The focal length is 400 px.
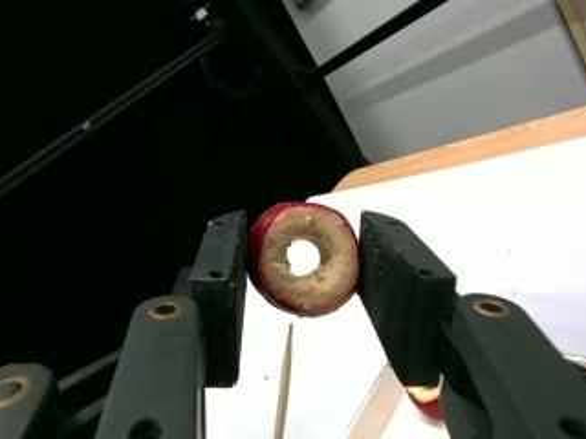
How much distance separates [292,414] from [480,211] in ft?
0.740

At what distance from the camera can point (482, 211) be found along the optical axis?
34.5 cm

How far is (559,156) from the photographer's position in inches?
13.42

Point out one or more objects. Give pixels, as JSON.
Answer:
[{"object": "fruit ring", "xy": [284, 275]}]

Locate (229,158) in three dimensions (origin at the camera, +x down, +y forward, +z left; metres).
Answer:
(-0.212, 1.364, 0.221)

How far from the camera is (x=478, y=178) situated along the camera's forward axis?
388mm

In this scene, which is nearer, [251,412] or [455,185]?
[251,412]

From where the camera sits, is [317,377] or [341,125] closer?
[317,377]

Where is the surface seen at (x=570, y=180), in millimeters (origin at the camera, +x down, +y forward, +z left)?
(-30, 310, -207)

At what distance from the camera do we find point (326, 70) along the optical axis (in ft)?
4.489

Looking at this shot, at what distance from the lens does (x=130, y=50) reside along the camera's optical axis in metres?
1.182

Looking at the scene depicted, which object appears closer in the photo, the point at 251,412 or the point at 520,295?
the point at 520,295

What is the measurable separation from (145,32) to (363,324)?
1.221 metres

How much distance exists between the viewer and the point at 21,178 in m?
1.027

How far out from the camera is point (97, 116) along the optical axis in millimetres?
1134

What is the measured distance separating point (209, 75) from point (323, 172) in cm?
55.9

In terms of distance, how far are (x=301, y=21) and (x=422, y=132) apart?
2.170 feet

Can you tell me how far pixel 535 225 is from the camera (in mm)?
294
